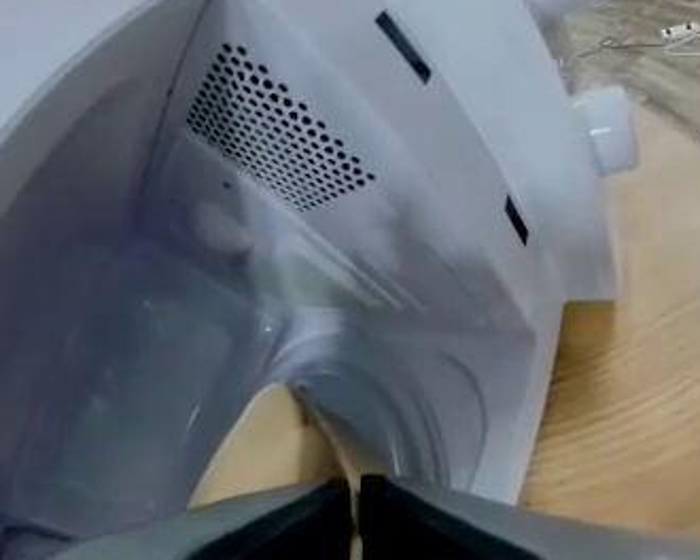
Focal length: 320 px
Input: Looking at this photo, is the white microwave near (378, 107) farther from the camera than the spot at pixel (620, 238)?
Output: No
Input: Looking at this photo, is the spot at pixel (450, 208) farther from the camera than the spot at pixel (179, 145)?
Output: No
Input: Looking at this photo, is the spot at pixel (584, 283) farther from the camera than the spot at pixel (563, 160)?
Output: Yes
Input: Say how far the spot at pixel (620, 238) is from the white microwave near (378, 107). No need to be exact. Reply in plain English.
Output: Estimated: 20 centimetres.
Input: For this image, determine the depth of the spot at pixel (404, 132). No need to be exact. Reply in plain English.
Output: Maybe 8 centimetres.
Input: How far away from the viewer does the spot at pixel (578, 164) sit? No need to be exact. Reply in plain English.
Output: Its depth is about 10 centimetres.
Input: I need the actual distance from the spot at pixel (404, 132) to the spot at pixel (450, 208), not the on-screen one. No need to be exact. Reply in plain English.
Output: About 3 centimetres.
